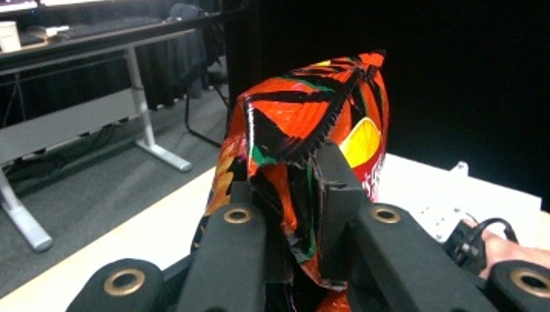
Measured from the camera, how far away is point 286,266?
82 mm

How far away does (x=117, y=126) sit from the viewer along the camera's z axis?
227.3cm

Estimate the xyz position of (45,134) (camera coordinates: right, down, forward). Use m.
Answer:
(-1.095, -0.102, 1.535)

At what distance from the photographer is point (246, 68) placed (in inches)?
64.97

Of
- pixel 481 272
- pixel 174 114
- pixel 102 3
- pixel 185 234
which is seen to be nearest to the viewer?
pixel 481 272

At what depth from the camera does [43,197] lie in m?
1.62

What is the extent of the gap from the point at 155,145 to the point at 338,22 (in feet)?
4.03

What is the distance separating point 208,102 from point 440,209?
240.1 cm

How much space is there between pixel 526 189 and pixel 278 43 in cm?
119.5

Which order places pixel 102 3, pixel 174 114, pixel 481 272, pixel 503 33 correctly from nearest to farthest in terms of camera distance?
pixel 481 272 → pixel 503 33 → pixel 102 3 → pixel 174 114

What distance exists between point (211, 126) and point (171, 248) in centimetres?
178.9

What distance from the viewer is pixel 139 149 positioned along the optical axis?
2007mm

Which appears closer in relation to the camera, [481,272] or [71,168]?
[481,272]

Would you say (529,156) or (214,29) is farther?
(214,29)

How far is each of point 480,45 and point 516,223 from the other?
85.0 centimetres

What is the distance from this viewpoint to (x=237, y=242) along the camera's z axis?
2.61 inches

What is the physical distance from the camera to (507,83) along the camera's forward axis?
1.18m

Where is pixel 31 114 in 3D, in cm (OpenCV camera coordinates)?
(-130.5, -22.2, 172.0)

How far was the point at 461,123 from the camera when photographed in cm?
132.0

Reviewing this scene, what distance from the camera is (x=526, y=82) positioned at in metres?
1.15

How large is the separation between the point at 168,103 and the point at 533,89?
2.21 meters

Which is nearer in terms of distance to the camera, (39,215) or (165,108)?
(39,215)

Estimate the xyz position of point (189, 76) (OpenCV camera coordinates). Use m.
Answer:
(-0.464, -0.433, 1.789)
